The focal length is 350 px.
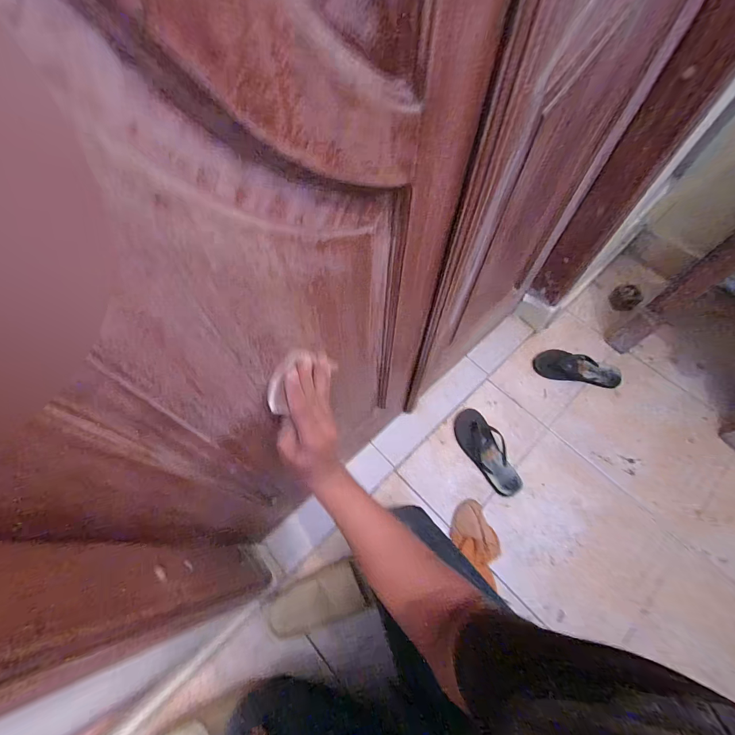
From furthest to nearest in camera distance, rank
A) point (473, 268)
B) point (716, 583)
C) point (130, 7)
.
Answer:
1. point (716, 583)
2. point (473, 268)
3. point (130, 7)

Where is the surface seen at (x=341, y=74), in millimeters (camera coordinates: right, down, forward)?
(-15, -162, 197)

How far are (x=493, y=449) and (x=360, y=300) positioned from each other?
27.97 inches

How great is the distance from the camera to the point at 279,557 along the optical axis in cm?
79.8

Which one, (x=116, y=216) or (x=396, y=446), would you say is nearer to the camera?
(x=116, y=216)

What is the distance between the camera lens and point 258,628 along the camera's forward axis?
74.0 cm

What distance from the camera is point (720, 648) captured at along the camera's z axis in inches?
31.37

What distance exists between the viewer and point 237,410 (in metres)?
0.351

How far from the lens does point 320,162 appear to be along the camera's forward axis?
0.223 metres

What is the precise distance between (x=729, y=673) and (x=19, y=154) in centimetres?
139.3

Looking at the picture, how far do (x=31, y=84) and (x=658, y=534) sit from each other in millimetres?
1259

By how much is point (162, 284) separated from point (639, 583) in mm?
1169

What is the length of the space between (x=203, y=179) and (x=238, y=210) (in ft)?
0.089

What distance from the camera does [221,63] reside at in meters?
0.153

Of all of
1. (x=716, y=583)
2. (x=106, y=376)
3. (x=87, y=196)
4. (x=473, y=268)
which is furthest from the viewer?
(x=716, y=583)

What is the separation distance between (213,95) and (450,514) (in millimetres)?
919

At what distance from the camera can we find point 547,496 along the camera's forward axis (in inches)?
35.08

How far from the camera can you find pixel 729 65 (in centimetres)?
53.8

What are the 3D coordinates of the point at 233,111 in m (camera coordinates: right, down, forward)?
(-0.065, -0.122, 0.169)

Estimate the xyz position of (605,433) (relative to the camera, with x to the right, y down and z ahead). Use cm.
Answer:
(67.5, 19.1, 98.3)

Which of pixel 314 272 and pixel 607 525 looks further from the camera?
pixel 607 525

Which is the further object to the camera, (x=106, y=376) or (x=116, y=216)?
(x=106, y=376)

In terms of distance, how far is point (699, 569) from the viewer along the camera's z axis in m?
0.860
